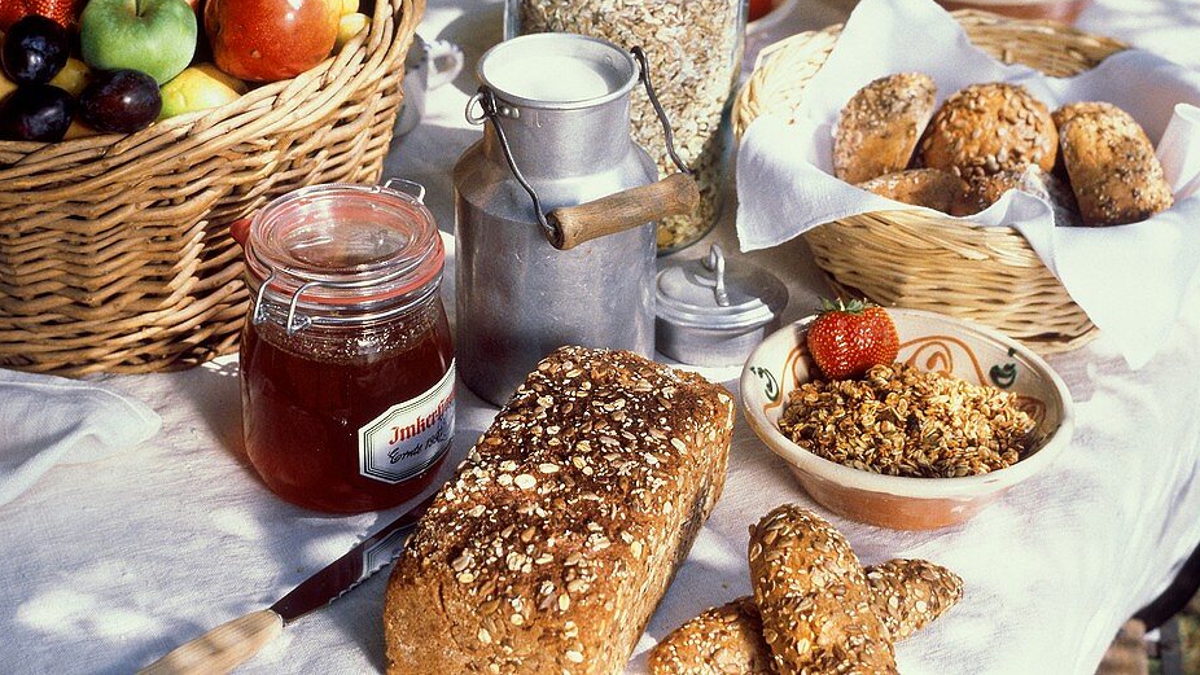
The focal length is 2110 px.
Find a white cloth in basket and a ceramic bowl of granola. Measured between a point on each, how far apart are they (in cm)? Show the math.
White cloth in basket: pixel (1078, 258), depth ~ 118.8 cm
Ceramic bowl of granola: pixel (910, 423), depth ~ 114.5 cm
Offset in the image plane ~ 13.5 cm
Depth offset = 118.8 - 114.5 = 4.3 cm
Straight-line distance = sqrt(offset in the image plane**2 + depth offset**2) = sqrt(13.5**2 + 4.3**2) = 14.2 cm
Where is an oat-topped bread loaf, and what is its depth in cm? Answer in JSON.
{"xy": [563, 521], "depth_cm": 102.1}
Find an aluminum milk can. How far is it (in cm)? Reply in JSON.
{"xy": [555, 210], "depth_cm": 112.6}
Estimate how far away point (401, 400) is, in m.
1.104
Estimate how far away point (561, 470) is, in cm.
104.6
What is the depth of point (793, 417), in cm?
116.4
